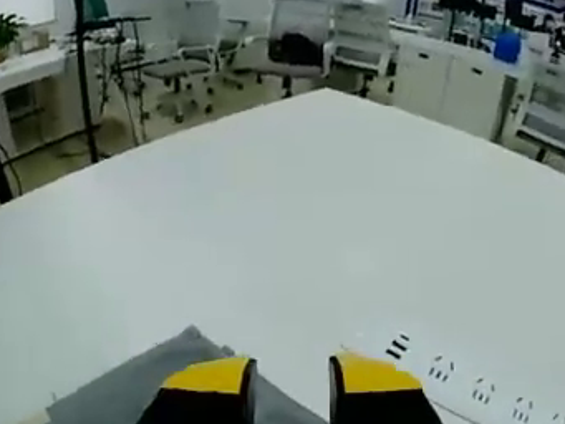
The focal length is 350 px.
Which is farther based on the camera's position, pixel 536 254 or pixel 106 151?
pixel 106 151

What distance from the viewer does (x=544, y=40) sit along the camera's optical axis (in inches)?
79.85

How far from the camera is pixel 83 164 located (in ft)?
6.626

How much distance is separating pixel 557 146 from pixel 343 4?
1.814m

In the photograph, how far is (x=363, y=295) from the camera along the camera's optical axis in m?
0.311

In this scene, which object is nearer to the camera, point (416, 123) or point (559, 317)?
point (559, 317)

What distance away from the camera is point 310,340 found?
10.62 inches

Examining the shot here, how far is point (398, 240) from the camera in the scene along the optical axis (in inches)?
14.86

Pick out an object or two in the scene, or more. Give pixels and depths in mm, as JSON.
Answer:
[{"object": "white power strip", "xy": [487, 403], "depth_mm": 212}]

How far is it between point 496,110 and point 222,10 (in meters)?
3.064

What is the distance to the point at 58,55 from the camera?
4.958ft

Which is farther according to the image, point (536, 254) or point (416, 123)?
point (416, 123)

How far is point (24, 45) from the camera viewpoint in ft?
6.007

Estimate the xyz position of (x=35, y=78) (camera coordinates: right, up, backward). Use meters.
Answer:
(-1.263, 0.672, -1.374)

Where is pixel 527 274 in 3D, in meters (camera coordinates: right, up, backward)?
(0.285, -0.074, -0.332)

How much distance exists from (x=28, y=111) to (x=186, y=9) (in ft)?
5.990

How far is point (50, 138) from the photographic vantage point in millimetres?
2290

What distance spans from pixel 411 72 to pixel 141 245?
239.6 centimetres
